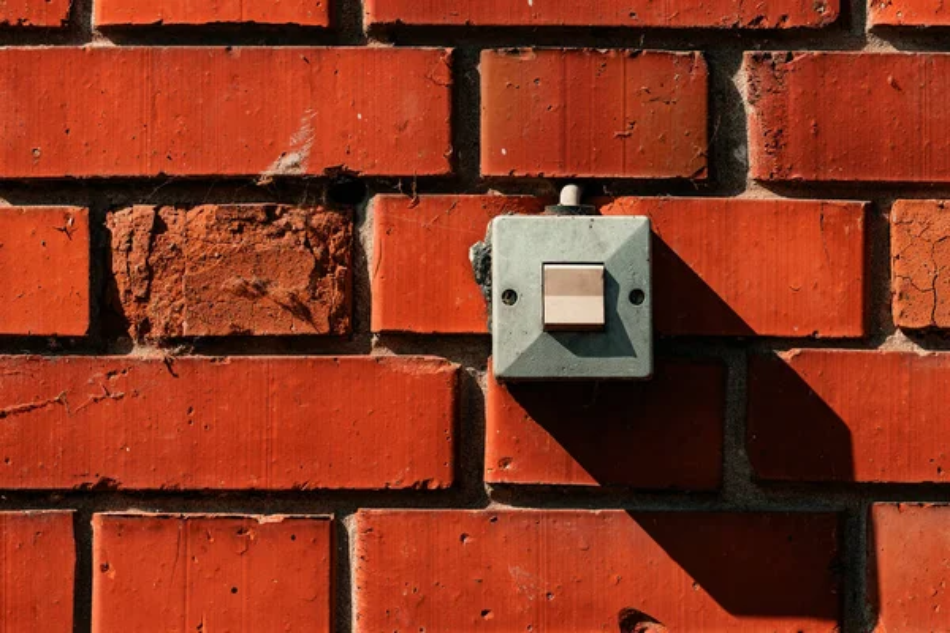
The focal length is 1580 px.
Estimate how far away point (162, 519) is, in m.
0.788
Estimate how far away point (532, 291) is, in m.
0.746
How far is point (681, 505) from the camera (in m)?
0.790
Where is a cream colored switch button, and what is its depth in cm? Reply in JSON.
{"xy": [573, 296], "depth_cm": 74.4}
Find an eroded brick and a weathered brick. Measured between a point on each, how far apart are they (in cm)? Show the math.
Eroded brick: pixel (231, 269), depth ~ 79.3 cm
Weathered brick: pixel (691, 263), depth ~ 78.8 cm
Difference in the image plane ~ 23.0 cm
Depth difference = 79.3 - 78.8 = 0.5 cm
Total distance = sqrt(difference in the image plane**2 + depth difference**2) = sqrt(23.0**2 + 0.5**2) = 23.0 cm
